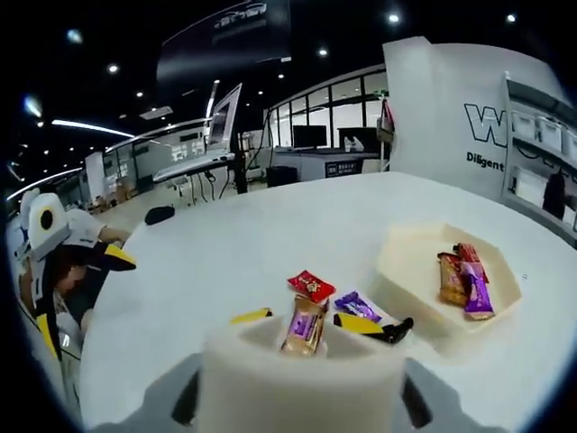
[INFO] the brown-and-purple wrapped snack bar at pixel (305, 328) camera distance (m): 0.133
[INFO] more distant: point (317, 196) or the purple packet at pixel (358, 306): point (317, 196)
[INFO] the red packet at pixel (311, 286) depth from viewpoint (m): 0.191
[INFO] the cream tray at pixel (406, 271) camera range (m): 0.198
[INFO] Distance (point (420, 211), the brown-and-purple wrapped snack bar at pixel (305, 328)) (m): 0.402
